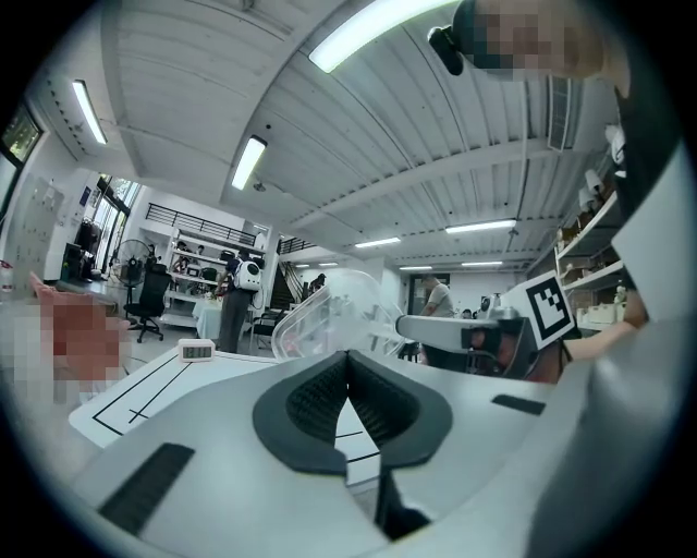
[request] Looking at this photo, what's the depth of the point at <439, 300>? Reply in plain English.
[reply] About 1.84 meters from the camera.
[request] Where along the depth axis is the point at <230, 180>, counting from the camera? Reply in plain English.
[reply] Estimated at 2.34 meters.
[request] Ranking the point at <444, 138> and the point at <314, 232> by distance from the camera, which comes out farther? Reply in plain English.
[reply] The point at <314, 232> is the more distant one.
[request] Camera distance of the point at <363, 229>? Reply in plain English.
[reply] That's 4.06 meters.
